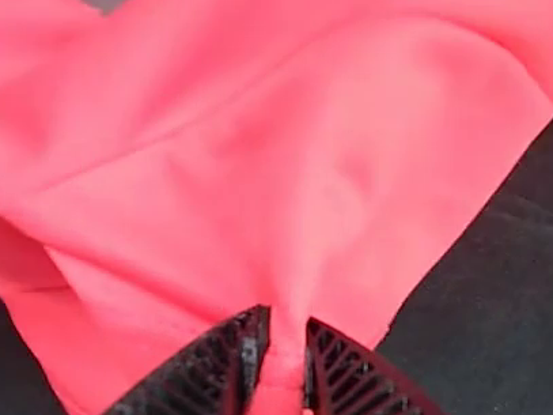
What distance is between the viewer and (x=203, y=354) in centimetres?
11.4

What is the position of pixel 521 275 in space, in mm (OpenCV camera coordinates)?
(92, 25, 228)

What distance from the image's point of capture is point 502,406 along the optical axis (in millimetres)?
244

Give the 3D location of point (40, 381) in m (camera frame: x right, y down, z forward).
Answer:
(-0.094, 0.069, 0.248)

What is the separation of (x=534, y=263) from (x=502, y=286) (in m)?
0.015

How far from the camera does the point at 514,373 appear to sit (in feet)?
0.784

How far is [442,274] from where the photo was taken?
0.229 metres

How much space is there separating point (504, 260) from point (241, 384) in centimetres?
14.5

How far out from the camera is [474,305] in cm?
23.2

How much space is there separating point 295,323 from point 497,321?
12.9 centimetres

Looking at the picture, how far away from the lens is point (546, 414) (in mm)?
244

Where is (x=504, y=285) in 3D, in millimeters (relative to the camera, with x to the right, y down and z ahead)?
(86, 29, 229)

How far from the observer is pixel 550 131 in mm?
211

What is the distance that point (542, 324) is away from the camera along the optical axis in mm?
233

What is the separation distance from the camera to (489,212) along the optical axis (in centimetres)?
22.1
